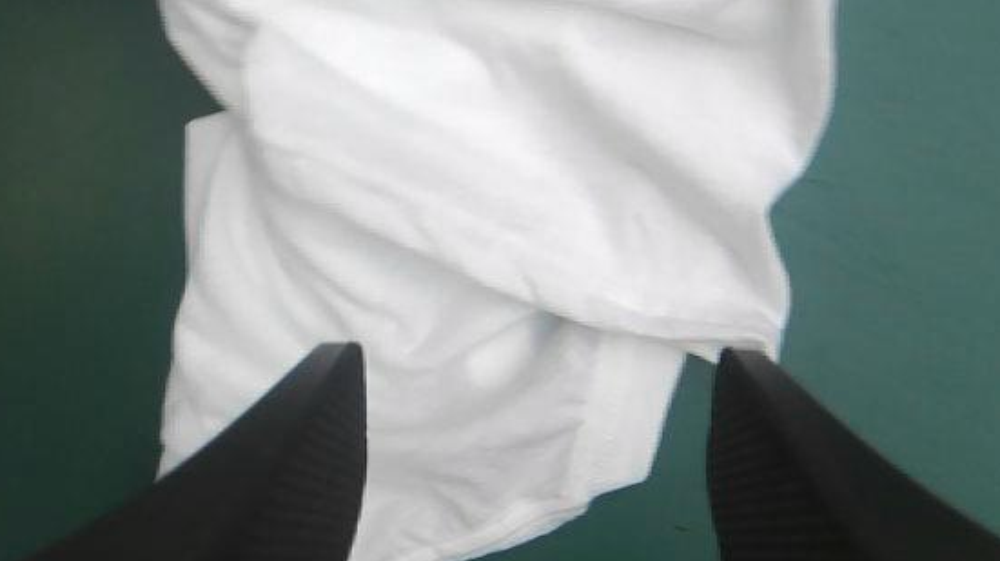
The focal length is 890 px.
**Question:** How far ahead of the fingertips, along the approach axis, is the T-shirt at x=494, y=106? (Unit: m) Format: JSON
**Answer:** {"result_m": 0.181}

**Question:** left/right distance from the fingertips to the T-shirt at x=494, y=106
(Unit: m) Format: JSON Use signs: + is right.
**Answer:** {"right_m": -0.013}

